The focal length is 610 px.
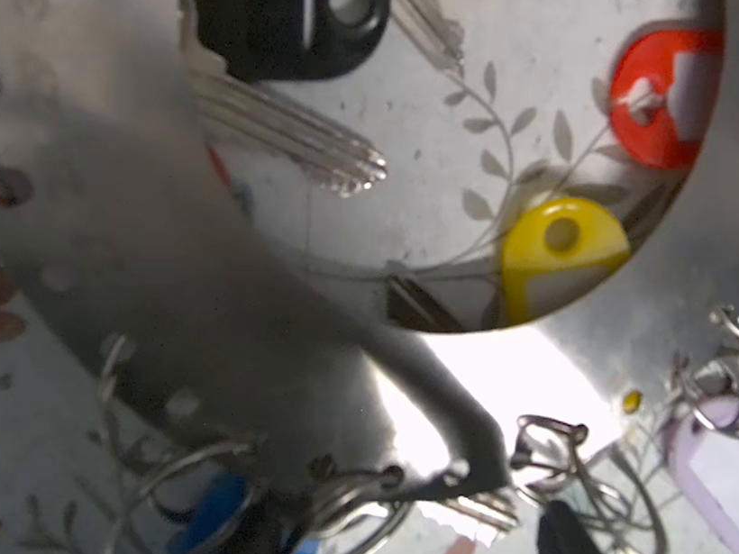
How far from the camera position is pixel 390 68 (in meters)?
0.093

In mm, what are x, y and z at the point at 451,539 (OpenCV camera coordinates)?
(16, 46, 122)

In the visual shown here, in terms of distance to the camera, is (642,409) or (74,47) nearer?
(74,47)

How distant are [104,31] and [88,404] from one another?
2.02 inches

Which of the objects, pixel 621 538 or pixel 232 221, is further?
pixel 621 538

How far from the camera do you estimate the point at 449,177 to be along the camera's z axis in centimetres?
10.0

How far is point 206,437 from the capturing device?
3.61 inches

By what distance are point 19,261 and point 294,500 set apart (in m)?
0.051

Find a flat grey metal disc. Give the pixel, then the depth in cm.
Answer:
[101, 26], 8.0 cm

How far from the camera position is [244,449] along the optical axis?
0.093 meters

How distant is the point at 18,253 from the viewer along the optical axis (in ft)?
0.273

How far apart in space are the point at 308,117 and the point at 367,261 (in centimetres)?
2.4

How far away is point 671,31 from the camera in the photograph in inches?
4.03

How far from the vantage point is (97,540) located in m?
0.104

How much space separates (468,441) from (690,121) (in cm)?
6.7

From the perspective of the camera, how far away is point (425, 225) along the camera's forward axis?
10.2cm

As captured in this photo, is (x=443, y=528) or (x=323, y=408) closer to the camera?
(x=323, y=408)

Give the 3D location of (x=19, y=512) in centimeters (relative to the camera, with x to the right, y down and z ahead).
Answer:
(-5.2, 3.2, 10.0)
